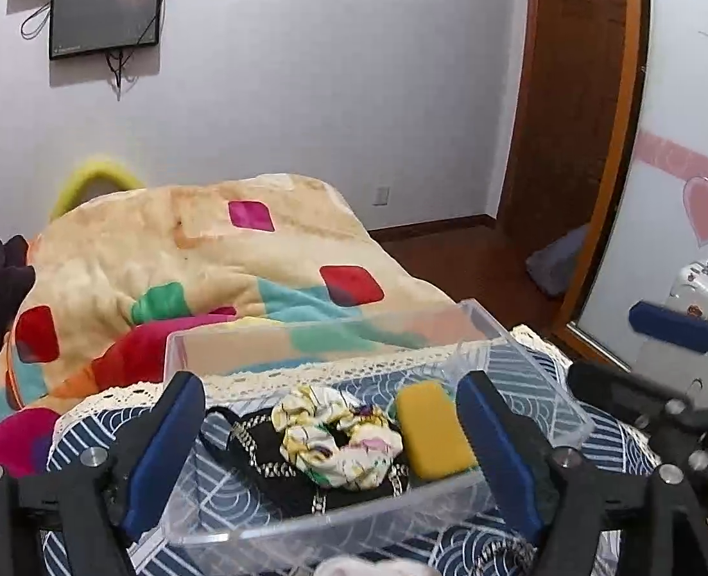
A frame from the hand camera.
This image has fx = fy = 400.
Operator: Which is the more faraway one, the colourful blanket at (216, 270) or the surface at (87, 56)?
Robot: the surface at (87, 56)
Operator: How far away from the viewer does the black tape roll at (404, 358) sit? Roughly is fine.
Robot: There isn't a black tape roll in this view.
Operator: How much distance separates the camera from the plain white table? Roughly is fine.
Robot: There isn't a plain white table in this view.
Operator: What's the depth of the yellow sponge in this frame? Roughly is fine.
Robot: 0.23 m
